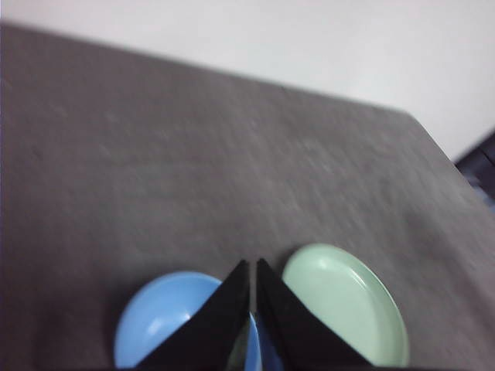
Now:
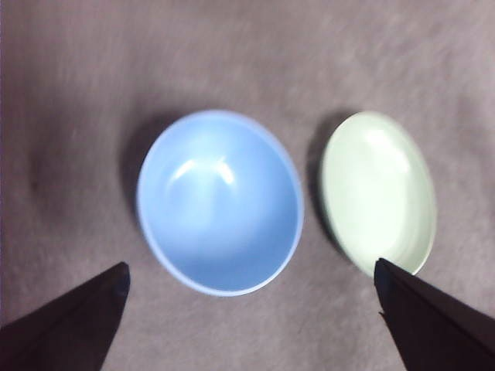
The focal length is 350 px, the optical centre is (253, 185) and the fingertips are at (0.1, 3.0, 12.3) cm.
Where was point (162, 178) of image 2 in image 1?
[137, 338]
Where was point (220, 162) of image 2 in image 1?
[187, 315]
